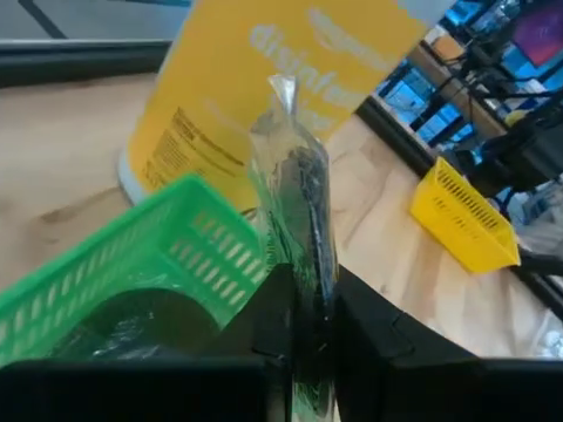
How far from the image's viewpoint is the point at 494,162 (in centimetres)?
57.6

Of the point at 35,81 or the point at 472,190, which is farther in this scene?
the point at 472,190

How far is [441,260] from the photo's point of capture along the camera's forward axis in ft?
1.590

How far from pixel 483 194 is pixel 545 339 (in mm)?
223

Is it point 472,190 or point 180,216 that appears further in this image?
point 472,190

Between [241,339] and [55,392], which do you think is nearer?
[55,392]

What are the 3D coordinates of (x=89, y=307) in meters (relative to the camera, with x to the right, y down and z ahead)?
(-0.095, 0.048, 0.186)

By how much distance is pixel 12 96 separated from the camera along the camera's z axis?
240 mm

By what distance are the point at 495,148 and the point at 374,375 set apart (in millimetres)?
629

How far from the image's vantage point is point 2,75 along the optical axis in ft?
0.773

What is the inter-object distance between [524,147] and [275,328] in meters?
0.587

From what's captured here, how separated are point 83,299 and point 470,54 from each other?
2.027m

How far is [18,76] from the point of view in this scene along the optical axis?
0.244 metres

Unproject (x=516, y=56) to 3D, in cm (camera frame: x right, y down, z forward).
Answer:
(188.3, -123.5, 304.3)

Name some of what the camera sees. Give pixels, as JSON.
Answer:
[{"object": "wrapped puck", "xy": [299, 223]}]

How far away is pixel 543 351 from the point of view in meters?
0.457

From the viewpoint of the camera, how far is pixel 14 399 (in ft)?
0.111

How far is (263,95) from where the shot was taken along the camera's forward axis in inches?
7.15
